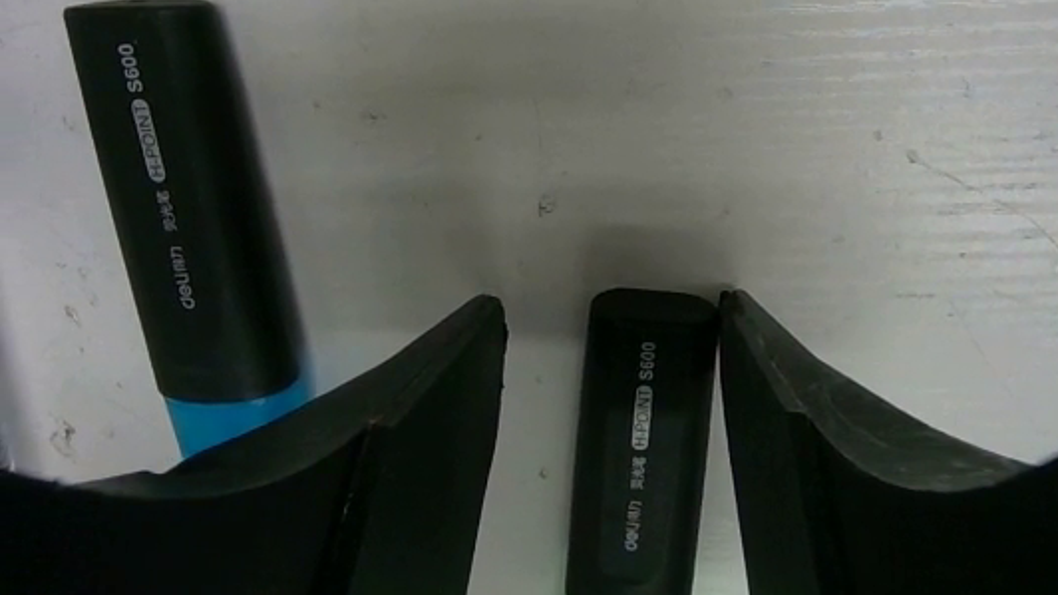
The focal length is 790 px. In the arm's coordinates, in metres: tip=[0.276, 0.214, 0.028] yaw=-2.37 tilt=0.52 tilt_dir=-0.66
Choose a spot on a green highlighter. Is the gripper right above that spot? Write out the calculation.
Green highlighter: pixel (649, 341)
Going straight down, the gripper lands at: (610, 310)
Offset right in the image ≈ 0.009 m
Offset up in the image ≈ -0.001 m
Image right, in the arm's axes = (cos(yaw), sin(yaw)) = (cos(-2.37), sin(-2.37)) = (-0.717, -0.697)
Image up, in the arm's axes = (-sin(yaw), cos(yaw)) = (0.697, -0.717)
Move = offset right * image right + offset up * image up = 0.009 * (-0.717, -0.697) + (-0.001) * (0.697, -0.717) = (-0.007, -0.006) m
New position = tip + move = (0.276, 0.214) + (-0.007, -0.006) = (0.269, 0.208) m
Distance to move = sqrt((-0.007)^2 + (-0.006)^2) = 0.009 m
Lined up (within 0.02 m)? 0.009 < 0.02, so yes
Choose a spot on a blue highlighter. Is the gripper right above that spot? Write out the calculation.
Blue highlighter: pixel (160, 82)
Going straight down, the gripper lands at: (610, 310)
Offset right in the image ≈ -0.071 m
Offset up in the image ≈ 0.046 m
Image right, in the arm's axes = (cos(yaw), sin(yaw)) = (cos(-2.37), sin(-2.37)) = (-0.717, -0.697)
Image up, in the arm's axes = (-sin(yaw), cos(yaw)) = (0.697, -0.717)
Move = offset right * image right + offset up * image up = -0.071 * (-0.717, -0.697) + 0.046 * (0.697, -0.717) = (0.083, 0.017) m
New position = tip + move = (0.276, 0.214) + (0.083, 0.017) = (0.359, 0.231) m
Distance to move = sqrt(0.083^2 + 0.017^2) = 0.085 m
Lined up (within 0.02 m)? 0.085 >= 0.02, so no
